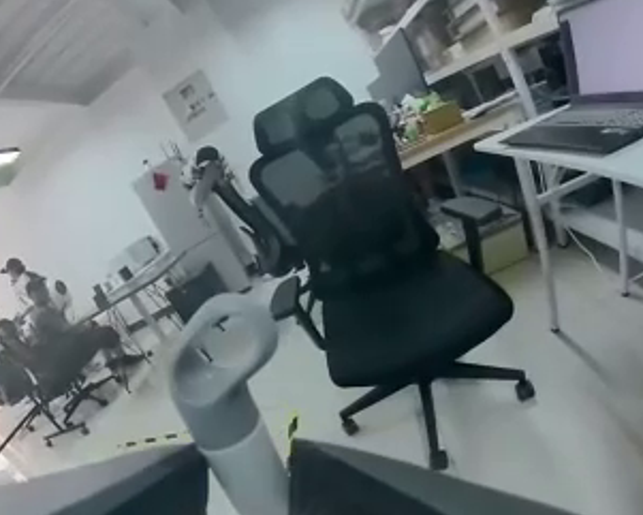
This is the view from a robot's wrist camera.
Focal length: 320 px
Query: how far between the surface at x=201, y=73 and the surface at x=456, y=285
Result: 3.17 metres.
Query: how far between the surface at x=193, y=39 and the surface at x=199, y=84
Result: 0.49 metres.
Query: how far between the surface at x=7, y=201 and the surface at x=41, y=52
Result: 2.31 metres.
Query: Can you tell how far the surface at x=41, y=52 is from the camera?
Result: 1.96 metres.
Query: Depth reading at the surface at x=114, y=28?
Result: 2.38 metres.
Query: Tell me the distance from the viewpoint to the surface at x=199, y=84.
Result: 2.93 metres.
